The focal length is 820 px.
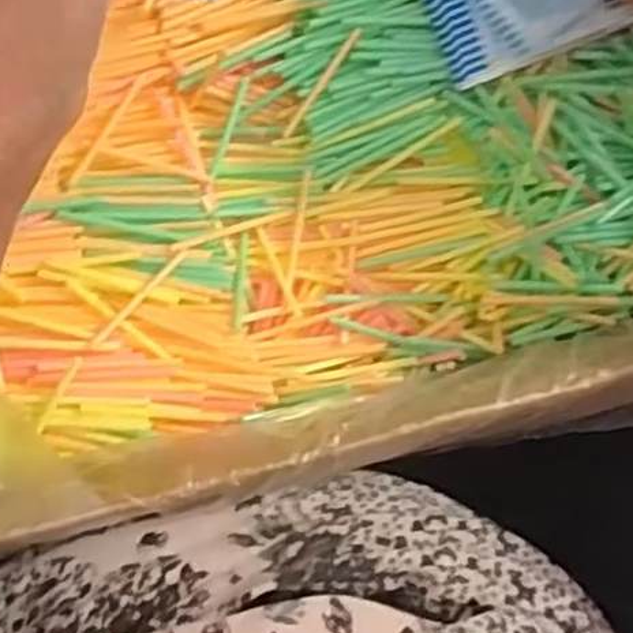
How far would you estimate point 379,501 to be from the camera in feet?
1.094

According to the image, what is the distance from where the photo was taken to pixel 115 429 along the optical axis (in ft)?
1.118

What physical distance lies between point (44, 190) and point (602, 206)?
258 millimetres

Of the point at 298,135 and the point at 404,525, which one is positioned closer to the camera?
the point at 404,525

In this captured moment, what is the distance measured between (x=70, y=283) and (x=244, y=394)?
0.091m

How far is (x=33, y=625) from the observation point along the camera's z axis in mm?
286

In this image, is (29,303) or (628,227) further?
(628,227)

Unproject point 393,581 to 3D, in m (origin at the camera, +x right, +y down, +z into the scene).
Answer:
(0.026, 0.093, 0.309)

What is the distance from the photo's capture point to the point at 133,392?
13.79 inches

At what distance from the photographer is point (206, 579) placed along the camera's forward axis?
0.948 ft

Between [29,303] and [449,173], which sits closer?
[29,303]

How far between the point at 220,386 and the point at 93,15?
177 mm

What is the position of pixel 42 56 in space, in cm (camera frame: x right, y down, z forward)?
(-7.9, -7.5, 22.4)

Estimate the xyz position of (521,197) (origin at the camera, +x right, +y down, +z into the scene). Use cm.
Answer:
(9.5, -5.7, 40.0)

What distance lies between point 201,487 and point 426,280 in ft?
0.518

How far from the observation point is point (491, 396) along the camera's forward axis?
328 millimetres

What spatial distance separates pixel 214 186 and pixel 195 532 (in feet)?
0.534

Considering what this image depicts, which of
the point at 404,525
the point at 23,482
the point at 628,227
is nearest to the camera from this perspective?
the point at 23,482

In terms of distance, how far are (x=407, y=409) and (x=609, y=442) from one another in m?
0.146

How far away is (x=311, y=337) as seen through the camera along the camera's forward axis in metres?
0.381

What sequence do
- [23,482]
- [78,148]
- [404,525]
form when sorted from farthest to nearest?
1. [78,148]
2. [404,525]
3. [23,482]

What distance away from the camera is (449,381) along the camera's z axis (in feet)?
1.144

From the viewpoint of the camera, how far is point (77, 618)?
281 millimetres
